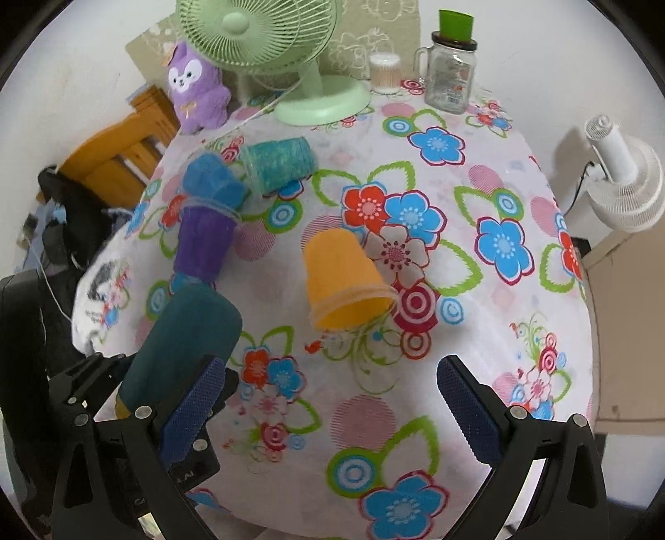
[INFO] the yellow cup at <347, 291> tip-to-tip length: 8.8 centimetres
[INFO] the yellow cup at <347, 291> physical width: 6.0 centimetres
[INFO] front-most of the purple plush toy, the yellow cup at <347, 291>: The yellow cup
